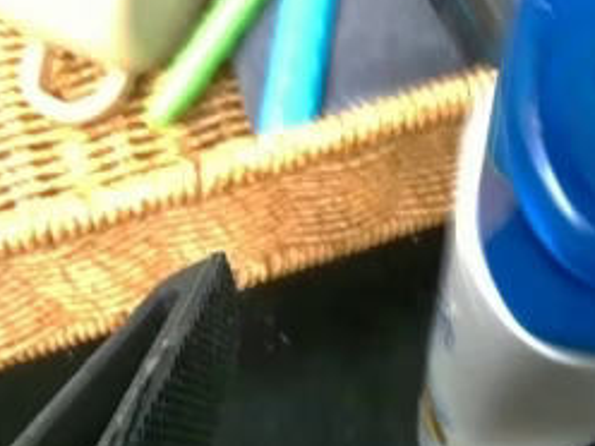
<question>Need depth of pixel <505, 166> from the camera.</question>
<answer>approx. 7.0 centimetres</answer>
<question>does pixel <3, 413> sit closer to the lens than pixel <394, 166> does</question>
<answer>no</answer>
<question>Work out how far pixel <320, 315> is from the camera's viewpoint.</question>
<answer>approx. 22.8 centimetres</answer>
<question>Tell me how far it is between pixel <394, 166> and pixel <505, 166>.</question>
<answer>approx. 12.8 centimetres</answer>
